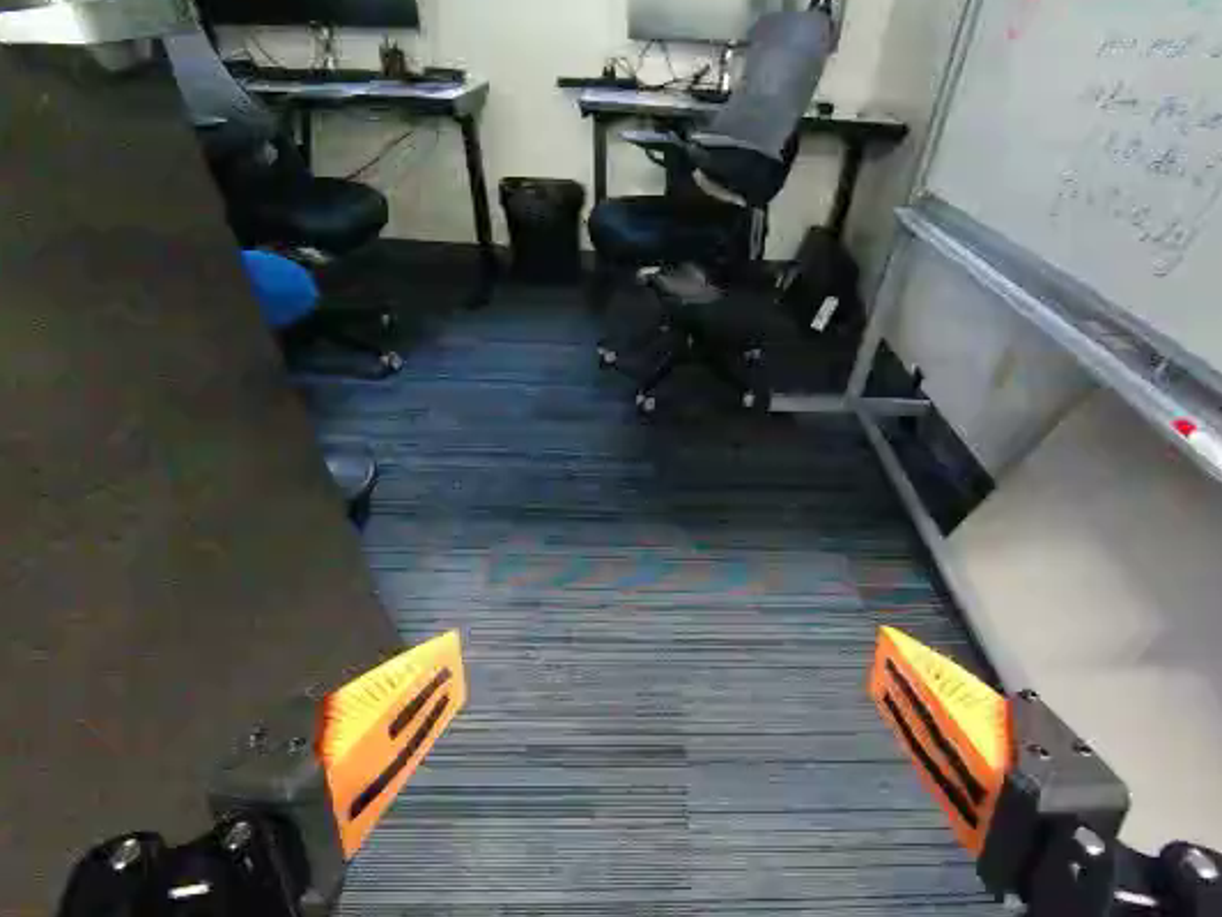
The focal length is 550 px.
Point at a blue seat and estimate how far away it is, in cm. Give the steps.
Position in the image: (276, 288)
Edge pixels: (268, 250), (298, 320)
Span in pixels = √((298 - 268)² + (320 - 250)²) = 76 px
Actual span ≈ 15.3 cm
Depth = focal length × actual span / span in pixels = 550 × 15.3 / 76 = 110.7 cm
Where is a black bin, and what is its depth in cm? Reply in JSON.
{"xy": [543, 224], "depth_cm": 244.7}
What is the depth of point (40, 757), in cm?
38.7
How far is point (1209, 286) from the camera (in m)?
0.68
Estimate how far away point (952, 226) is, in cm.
125.3
